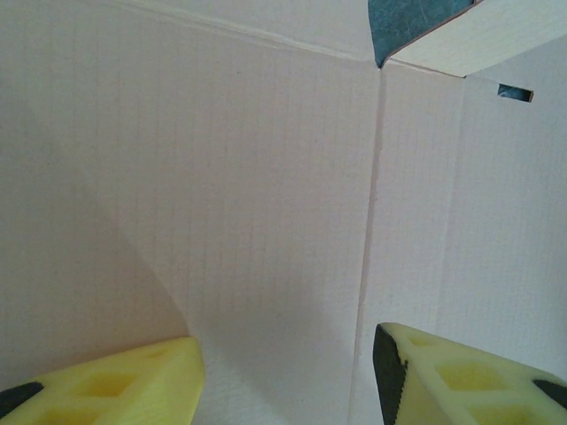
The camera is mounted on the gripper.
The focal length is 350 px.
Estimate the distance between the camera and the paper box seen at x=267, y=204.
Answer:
9.8 cm
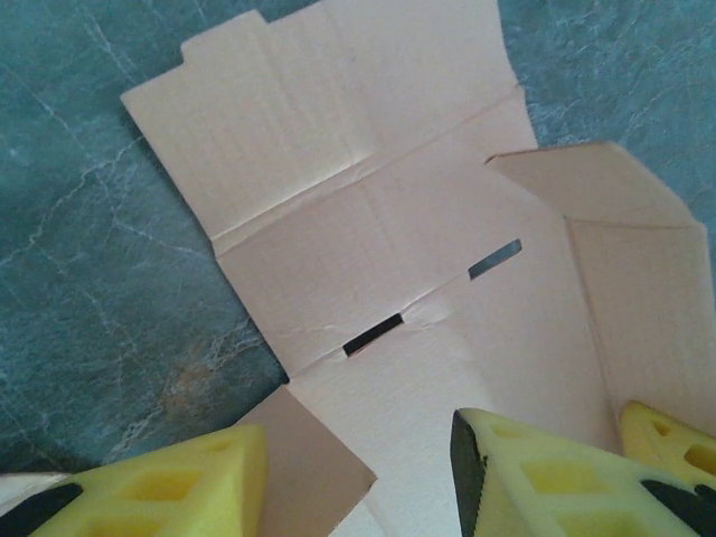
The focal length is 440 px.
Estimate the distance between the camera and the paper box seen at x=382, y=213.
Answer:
12.9 cm
